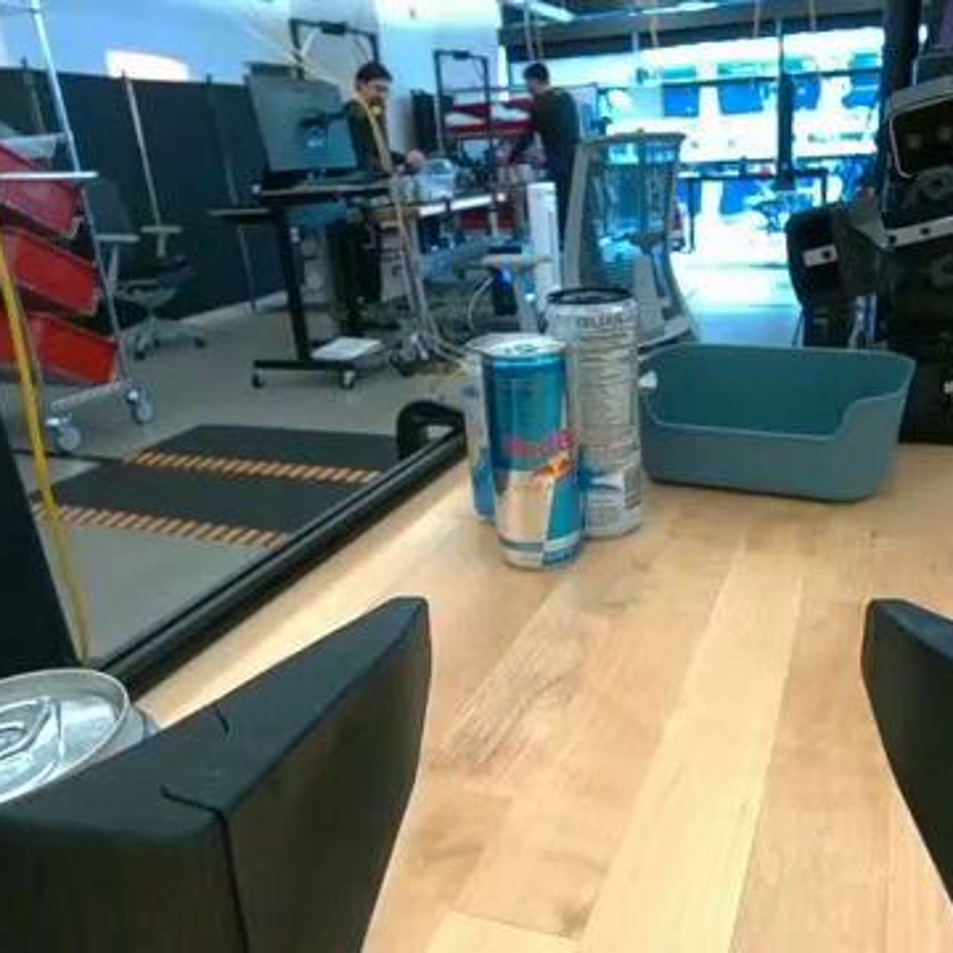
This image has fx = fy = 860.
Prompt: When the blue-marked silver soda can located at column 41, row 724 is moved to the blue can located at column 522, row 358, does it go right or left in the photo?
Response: right

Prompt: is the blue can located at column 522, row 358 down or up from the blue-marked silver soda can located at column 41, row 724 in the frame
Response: up

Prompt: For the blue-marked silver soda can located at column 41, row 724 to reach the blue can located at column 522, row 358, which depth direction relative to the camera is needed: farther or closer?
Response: farther

